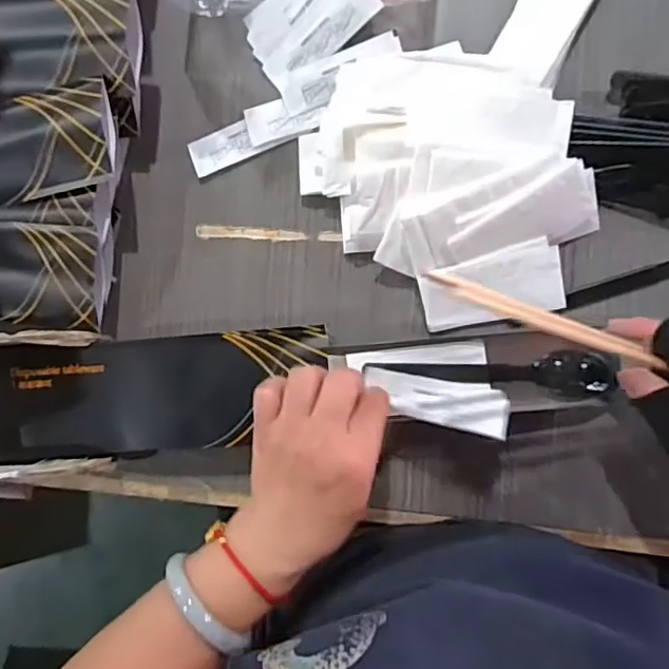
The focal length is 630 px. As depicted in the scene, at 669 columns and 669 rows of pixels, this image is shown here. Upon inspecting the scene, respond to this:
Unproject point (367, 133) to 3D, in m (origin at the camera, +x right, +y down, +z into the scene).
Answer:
(0.022, -0.137, 0.429)

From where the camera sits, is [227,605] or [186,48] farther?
[186,48]

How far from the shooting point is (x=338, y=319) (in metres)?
0.467

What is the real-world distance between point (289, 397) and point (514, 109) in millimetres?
253

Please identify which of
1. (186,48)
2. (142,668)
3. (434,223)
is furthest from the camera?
(186,48)

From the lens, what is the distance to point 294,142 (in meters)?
0.464

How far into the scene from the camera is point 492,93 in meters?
0.443

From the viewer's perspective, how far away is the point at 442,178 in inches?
16.61

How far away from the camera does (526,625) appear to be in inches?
11.17

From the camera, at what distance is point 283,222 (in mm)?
473

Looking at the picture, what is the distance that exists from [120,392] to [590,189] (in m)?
0.357

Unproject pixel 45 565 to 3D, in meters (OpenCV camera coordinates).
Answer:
(-0.559, 0.446, 1.184)

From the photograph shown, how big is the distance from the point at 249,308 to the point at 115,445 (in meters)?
0.144

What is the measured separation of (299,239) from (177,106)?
142 mm

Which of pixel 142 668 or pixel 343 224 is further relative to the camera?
pixel 343 224

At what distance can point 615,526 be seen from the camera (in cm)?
44.7

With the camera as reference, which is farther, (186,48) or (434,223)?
(186,48)

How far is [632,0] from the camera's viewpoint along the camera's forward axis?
449 mm

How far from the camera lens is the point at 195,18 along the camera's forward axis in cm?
47.3

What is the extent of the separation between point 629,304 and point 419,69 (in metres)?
0.217

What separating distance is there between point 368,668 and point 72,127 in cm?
38.4

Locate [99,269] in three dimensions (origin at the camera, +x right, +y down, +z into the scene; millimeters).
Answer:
(-171, -47, 446)

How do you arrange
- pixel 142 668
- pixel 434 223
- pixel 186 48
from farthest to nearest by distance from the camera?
pixel 186 48 → pixel 434 223 → pixel 142 668
